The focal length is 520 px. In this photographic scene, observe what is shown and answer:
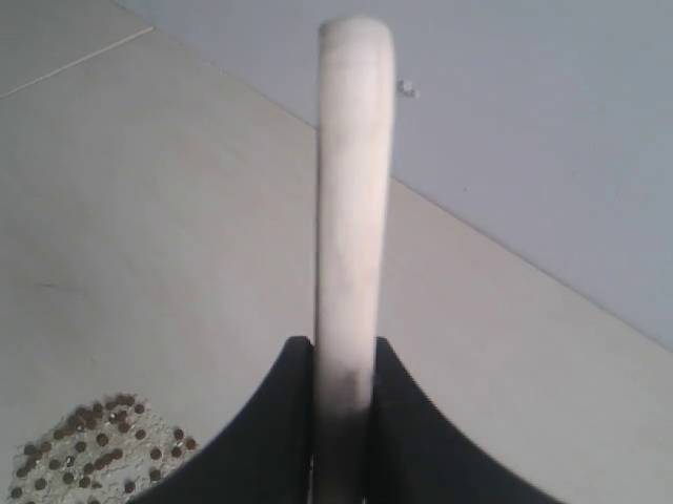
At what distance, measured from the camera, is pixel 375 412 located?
0.089 metres

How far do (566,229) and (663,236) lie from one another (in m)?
0.080

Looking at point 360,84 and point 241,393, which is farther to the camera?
point 241,393

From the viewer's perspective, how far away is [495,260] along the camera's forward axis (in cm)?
53.2

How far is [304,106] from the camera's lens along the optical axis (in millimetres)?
663

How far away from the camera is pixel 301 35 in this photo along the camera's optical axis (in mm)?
579

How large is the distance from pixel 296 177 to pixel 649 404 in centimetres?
41.5

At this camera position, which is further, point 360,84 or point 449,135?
point 449,135

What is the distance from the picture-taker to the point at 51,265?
54.6 cm

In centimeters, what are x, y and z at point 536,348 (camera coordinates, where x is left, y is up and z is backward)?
(-18.1, -10.5, -46.8)

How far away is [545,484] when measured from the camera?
39.6cm

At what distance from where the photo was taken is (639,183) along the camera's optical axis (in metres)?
0.382

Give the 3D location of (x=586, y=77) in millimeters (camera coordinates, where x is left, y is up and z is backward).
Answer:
(-174, 107, -362)

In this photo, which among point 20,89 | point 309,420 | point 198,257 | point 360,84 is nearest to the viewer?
point 360,84

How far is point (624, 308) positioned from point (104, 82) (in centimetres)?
71.8

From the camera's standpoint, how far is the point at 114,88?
0.746m

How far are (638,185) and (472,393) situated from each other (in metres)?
0.210

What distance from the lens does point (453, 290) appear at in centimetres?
51.0

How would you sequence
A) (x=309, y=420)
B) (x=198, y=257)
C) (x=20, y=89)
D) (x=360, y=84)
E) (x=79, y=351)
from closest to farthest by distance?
(x=360, y=84) → (x=309, y=420) → (x=79, y=351) → (x=198, y=257) → (x=20, y=89)

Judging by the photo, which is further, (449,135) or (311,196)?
(311,196)

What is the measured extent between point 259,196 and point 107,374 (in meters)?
0.244

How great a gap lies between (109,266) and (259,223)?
0.525 feet

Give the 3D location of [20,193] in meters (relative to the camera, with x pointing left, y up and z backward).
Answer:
(0.369, 0.045, -0.615)
